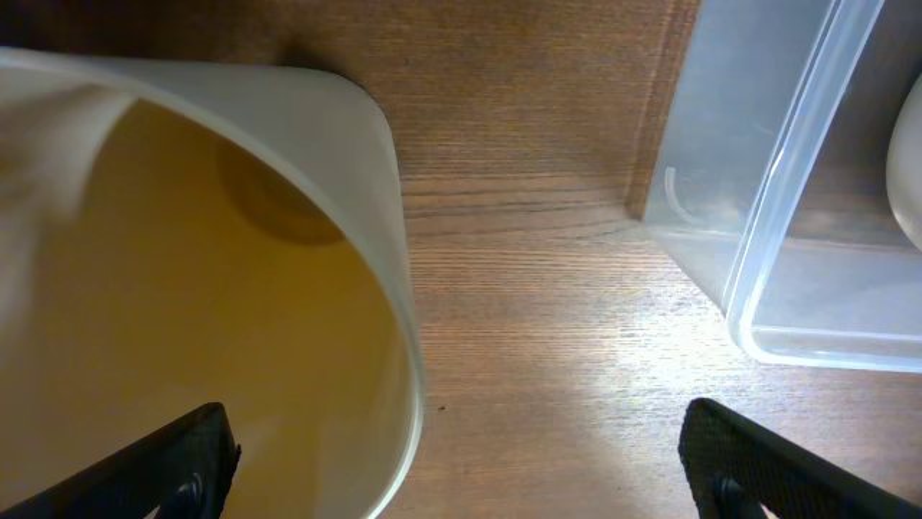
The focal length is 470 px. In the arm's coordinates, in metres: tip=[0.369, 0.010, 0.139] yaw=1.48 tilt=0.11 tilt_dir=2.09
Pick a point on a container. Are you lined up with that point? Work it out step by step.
Container: at (770, 221)
Going straight down, the gripper lands at: (434, 212)
Offset right in the picture ≈ 0.100 m
Offset up in the picture ≈ 0.025 m
Picture right, in the arm's axes = (cos(yaw), sin(yaw)) = (cos(1.48), sin(1.48)) = (0.091, 0.996)
Picture up, in the arm's axes = (-sin(yaw), cos(yaw)) = (-0.996, 0.091)
Move = offset right × picture right + offset up × picture up = 0.100 × (0.091, 0.996) + 0.025 × (-0.996, 0.091) = (-0.016, 0.102) m
New position = tip + move = (0.369, 0.010) + (-0.016, 0.102) = (0.353, 0.112) m
Length of the move = √((-0.016)² + 0.102²) = 0.103 m
Lined up (within 0.02 m)? 0.103 ≥ 0.02, so no
